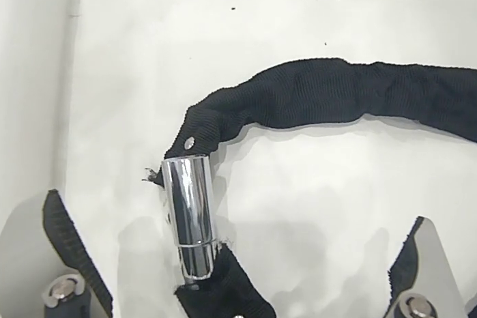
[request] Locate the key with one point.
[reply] No key in view, so I can't say.
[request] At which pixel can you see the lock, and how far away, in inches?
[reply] (189, 220), 4.9 inches
